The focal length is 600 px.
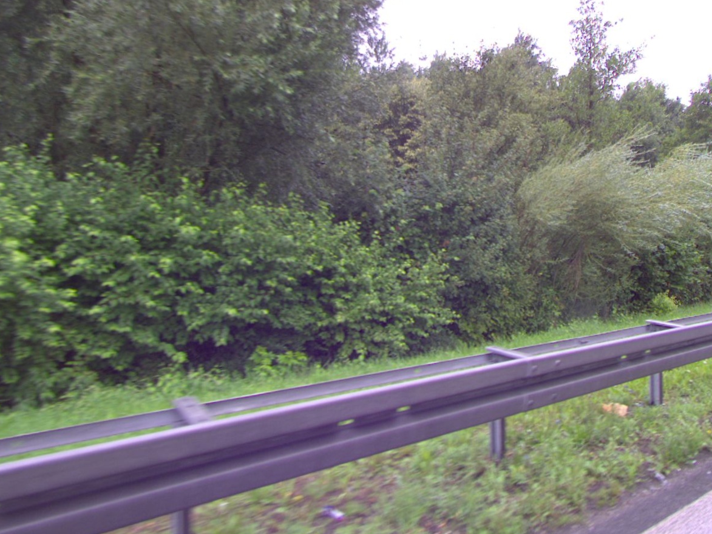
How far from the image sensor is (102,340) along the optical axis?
285 inches

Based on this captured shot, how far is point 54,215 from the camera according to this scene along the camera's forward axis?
7336 mm

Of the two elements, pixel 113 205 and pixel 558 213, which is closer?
pixel 113 205

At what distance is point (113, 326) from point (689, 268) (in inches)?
551

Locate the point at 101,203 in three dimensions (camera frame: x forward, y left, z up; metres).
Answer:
(6.98, 2.84, 0.69)

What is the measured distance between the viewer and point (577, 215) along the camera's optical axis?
12.1m

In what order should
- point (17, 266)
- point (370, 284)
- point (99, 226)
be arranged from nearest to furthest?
point (17, 266), point (99, 226), point (370, 284)

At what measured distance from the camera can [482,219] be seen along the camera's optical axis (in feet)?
38.8

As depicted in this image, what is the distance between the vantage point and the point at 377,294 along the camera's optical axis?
892 cm

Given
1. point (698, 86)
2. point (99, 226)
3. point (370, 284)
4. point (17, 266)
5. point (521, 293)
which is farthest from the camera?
point (698, 86)

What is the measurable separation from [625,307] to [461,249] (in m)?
6.76

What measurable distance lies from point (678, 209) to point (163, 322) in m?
10.4

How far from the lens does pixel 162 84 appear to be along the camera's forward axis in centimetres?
828

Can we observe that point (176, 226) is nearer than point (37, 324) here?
No

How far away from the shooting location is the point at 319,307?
873cm

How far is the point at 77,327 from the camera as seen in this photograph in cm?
724

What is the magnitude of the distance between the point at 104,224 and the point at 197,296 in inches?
53.6

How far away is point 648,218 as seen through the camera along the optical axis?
1167 cm

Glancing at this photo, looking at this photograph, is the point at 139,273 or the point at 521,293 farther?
the point at 521,293

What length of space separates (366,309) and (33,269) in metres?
4.29

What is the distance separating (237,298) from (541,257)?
678 centimetres

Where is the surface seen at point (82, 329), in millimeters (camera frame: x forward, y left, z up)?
(7267, 3135, -683)

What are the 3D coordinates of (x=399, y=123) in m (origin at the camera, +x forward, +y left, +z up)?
(30.53, -2.26, 7.08)
